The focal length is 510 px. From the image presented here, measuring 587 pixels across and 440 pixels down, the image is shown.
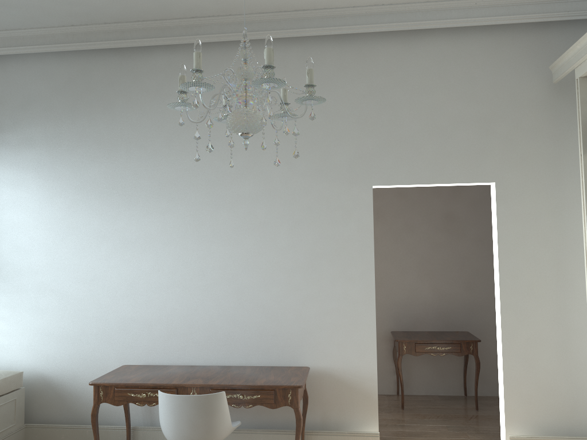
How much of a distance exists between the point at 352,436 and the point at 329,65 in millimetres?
2799

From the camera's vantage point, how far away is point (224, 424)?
2953 mm

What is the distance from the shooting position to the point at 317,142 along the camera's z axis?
12.9 feet

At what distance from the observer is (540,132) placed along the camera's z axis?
12.3 feet

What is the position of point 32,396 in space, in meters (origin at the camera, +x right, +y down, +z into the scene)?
(-2.08, 1.42, 4.07)

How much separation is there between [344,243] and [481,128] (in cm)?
134

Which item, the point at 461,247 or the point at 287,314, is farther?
the point at 461,247

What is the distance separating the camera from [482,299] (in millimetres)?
5293

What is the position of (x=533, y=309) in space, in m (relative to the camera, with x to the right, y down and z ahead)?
(1.75, 0.65, 3.69)

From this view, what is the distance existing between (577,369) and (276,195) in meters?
2.52

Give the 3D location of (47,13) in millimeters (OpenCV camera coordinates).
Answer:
(-1863, -1564, 3847)

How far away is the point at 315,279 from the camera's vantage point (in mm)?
3878

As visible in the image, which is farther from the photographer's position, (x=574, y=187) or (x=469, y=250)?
(x=469, y=250)

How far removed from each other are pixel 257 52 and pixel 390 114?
3.82ft

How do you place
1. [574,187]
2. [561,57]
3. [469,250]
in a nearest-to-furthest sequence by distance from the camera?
1. [561,57]
2. [574,187]
3. [469,250]

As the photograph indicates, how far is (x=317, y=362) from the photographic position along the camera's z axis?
12.6ft

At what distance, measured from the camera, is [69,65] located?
13.8 ft

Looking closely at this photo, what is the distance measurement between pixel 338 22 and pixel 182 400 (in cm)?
288

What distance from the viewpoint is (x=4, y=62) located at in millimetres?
4279

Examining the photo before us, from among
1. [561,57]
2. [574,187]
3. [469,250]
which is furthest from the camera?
[469,250]

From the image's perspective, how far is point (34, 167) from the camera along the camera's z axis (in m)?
4.19

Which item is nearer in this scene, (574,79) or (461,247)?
(574,79)

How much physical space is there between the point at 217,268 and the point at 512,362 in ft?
7.53
